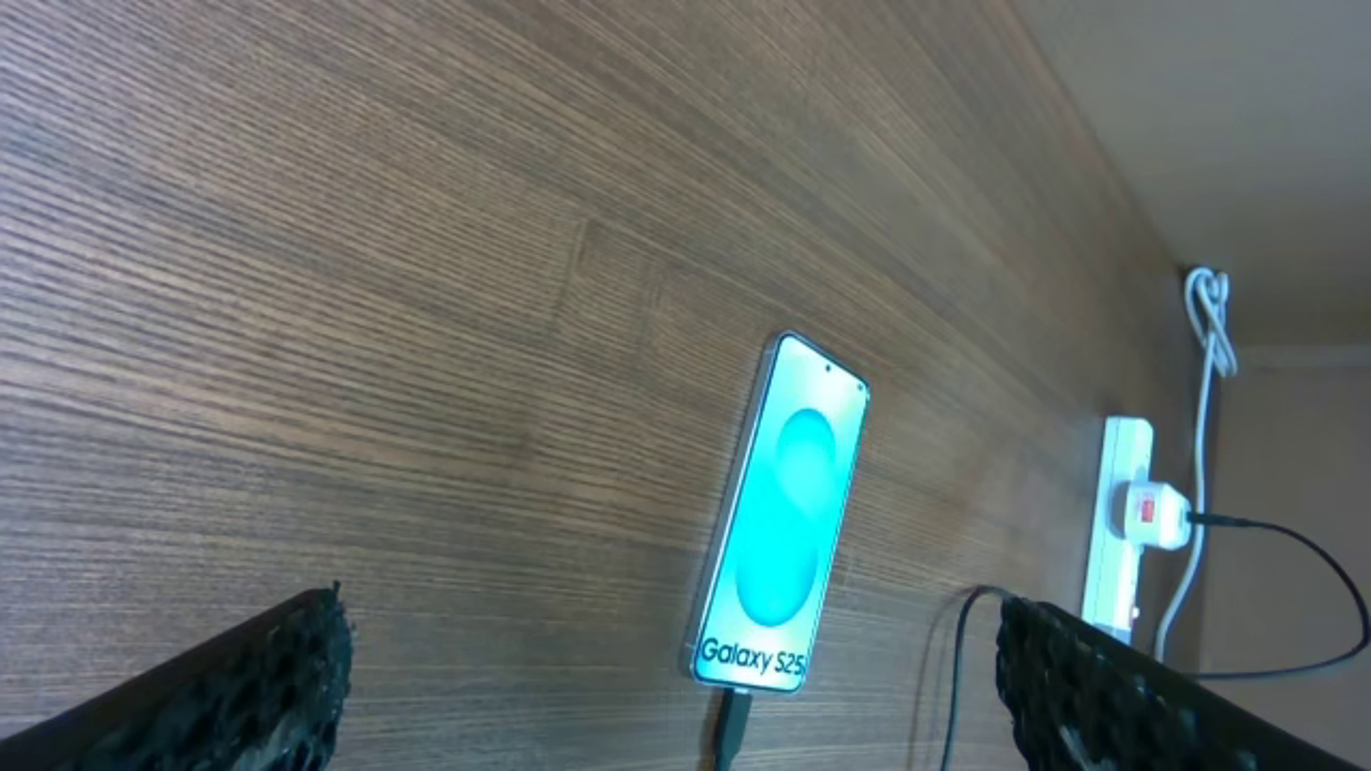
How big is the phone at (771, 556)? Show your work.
Physical size ~ 14.6 cm
Endpoints: (742, 686), (819, 348)
Apparent size = sqrt((819 - 742)**2 + (686 - 348)**2) = 347 px
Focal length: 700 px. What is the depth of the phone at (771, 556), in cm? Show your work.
Distance from the camera = focal length * physical size / apparent size = 700 * 14.6 / 347 = 29.5 cm
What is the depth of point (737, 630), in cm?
27.8
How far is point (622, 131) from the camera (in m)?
0.248
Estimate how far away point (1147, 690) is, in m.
0.069
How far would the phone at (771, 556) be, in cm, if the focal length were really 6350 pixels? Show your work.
Distance from the camera = focal length * physical size / apparent size = 6350 * 14.6 / 347 = 267.2 cm
